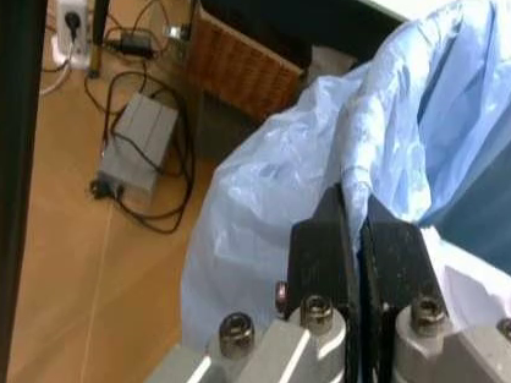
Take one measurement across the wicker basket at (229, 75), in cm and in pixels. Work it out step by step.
True size ≈ 16.7 cm
Edges: (217, 95), (252, 41)
Size in the image = √((252 - 217)² + (95 - 41)²) = 64 px
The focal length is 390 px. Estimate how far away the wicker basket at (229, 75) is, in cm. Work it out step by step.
Distance = focal length · true size / size in the image = 390 · 16.7 / 64 = 101.8 cm
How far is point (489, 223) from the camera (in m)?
0.247
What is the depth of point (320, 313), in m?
0.089
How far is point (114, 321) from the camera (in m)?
0.860
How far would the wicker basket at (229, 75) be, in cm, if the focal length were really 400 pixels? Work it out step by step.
Distance = focal length · true size / size in the image = 400 · 16.7 / 64 = 104.4 cm
